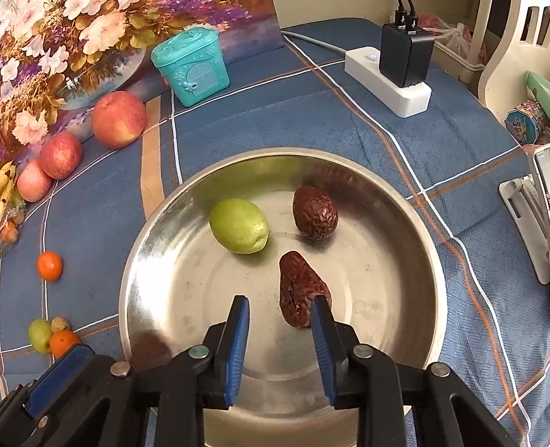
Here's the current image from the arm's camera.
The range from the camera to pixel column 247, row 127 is 9.8 inches.
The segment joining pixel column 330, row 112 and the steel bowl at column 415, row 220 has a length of 5.8 inches.
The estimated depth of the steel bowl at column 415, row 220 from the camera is 6.1 inches.
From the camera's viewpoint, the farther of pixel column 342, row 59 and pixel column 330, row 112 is pixel column 342, row 59.
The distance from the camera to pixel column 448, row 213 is 7.2 inches.
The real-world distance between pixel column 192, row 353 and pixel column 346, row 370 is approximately 1.9 inches.
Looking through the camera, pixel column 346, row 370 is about 2.7 inches away.
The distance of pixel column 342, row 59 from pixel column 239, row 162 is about 9.1 inches.
